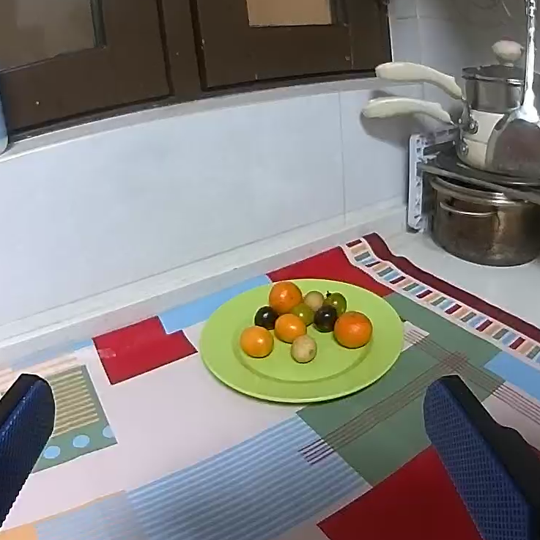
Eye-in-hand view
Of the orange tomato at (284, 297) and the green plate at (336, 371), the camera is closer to the green plate.
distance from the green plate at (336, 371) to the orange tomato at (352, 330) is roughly 4.9 cm
